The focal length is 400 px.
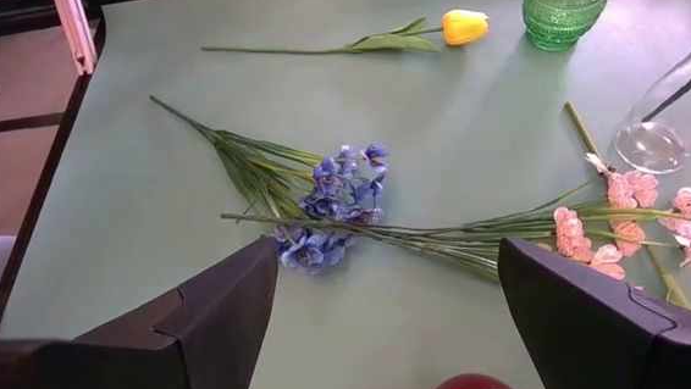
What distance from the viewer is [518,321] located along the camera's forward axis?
95 mm

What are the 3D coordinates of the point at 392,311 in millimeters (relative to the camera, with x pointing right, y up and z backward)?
(36, -89, -299)

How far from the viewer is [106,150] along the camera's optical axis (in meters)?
0.428

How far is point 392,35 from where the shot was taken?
42.6 centimetres

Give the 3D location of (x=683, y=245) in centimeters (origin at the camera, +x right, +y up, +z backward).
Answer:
(25.4, -3.9, -28.4)

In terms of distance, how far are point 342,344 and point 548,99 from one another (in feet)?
0.955

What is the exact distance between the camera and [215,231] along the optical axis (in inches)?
14.15

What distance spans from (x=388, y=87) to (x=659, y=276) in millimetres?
283

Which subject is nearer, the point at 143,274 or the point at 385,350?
the point at 385,350

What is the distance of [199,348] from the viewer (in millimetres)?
64

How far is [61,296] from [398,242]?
11.72 inches

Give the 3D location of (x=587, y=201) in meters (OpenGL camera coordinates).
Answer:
(0.199, -0.006, -0.314)

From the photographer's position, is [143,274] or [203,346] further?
[143,274]

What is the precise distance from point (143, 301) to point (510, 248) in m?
0.329

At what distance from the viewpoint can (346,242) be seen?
1.051 feet

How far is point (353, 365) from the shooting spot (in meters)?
0.286

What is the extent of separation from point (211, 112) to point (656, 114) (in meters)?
0.407

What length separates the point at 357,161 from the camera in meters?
0.363

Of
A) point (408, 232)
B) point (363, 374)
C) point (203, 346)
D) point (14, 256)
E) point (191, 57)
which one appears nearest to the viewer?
point (203, 346)

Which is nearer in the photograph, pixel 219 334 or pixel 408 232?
pixel 219 334

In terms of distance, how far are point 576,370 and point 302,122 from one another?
35.6 cm

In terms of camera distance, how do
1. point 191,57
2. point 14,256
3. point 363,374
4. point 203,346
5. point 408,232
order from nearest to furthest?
point 203,346
point 363,374
point 408,232
point 14,256
point 191,57

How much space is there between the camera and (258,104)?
424 millimetres
